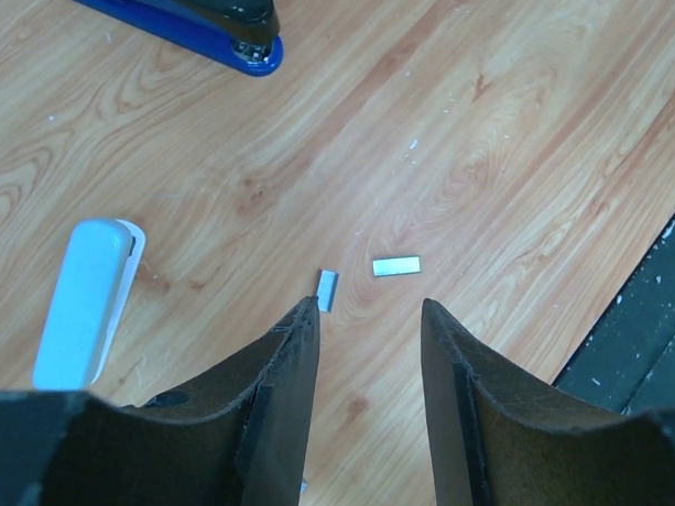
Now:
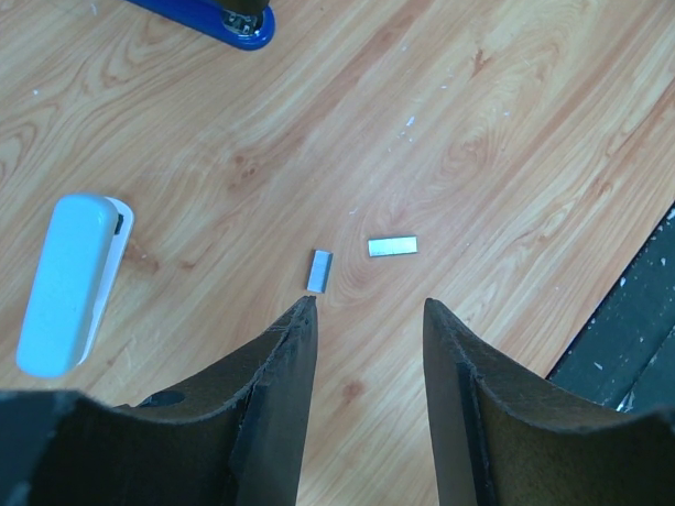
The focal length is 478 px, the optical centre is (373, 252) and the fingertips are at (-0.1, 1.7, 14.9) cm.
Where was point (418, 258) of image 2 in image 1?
[421, 277]
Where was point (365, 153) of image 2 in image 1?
[369, 175]
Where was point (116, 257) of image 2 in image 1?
[128, 279]
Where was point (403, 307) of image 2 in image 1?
[407, 325]
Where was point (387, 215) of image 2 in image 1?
[391, 235]
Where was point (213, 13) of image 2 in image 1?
[223, 41]
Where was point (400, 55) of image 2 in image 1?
[404, 80]
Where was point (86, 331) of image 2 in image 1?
[99, 351]
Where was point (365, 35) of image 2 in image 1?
[370, 61]
